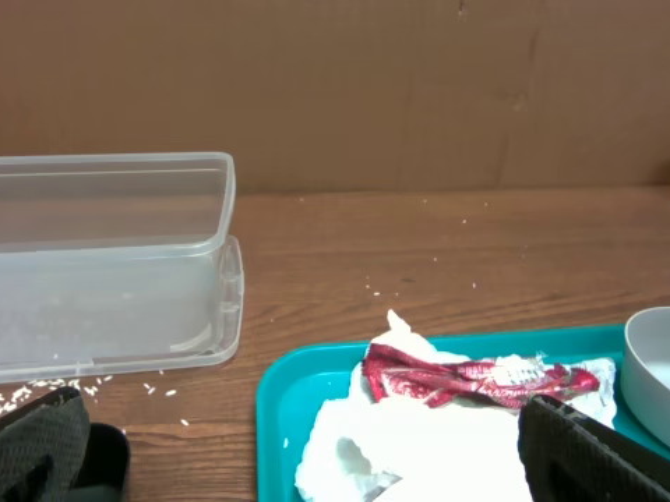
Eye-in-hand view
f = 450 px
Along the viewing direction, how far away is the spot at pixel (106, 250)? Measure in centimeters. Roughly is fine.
28

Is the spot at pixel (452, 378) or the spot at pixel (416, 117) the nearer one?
spot at pixel (452, 378)

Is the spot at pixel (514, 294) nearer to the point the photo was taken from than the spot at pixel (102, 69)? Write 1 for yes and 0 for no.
1

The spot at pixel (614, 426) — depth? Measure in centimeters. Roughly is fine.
30

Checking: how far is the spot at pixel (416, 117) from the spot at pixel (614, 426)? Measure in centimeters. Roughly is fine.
41

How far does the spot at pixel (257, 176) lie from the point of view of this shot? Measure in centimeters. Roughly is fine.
60

